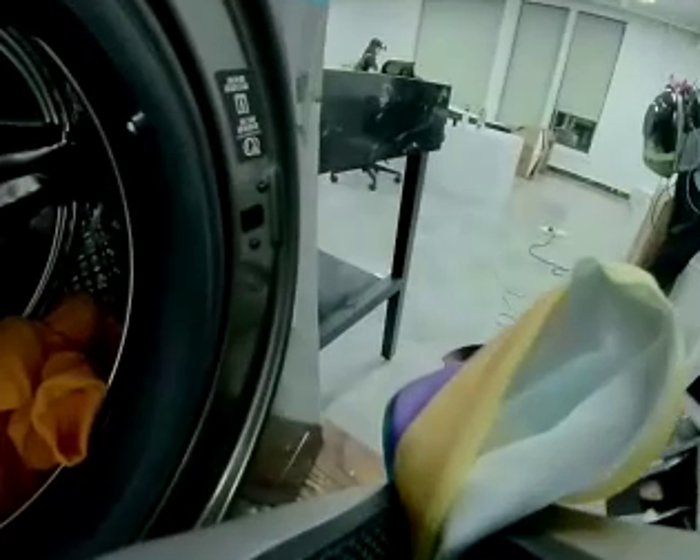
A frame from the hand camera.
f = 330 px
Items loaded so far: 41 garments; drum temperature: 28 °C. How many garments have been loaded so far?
So far, 41 garments have been loaded.
Which is farther away in this picture, the cloth at (574, 392) or pixel (541, 241)?
Pixel (541, 241) is more distant.
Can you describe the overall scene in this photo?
The view is from beside the open round drum of a laundry machine, with some fabric inside it and a yellow, white and purple cloth bunched up in the foreground. Behind them is a bright room with a pale floor, a dark-topped stand, a white desk, a wheeled office chair and tall windows with blinds.
Camera-to-pixel (458, 241) range? Use mm.
Approximately 2029mm.
Distance between pixel (525, 523) and the cloth at (574, 392) please
Use mm.
Roughly 39mm in a straight line.
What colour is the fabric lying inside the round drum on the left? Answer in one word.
Orange
Say whether the point at (383, 112) is located less than 260mm from the camera that shot this. Return a boolean.
false
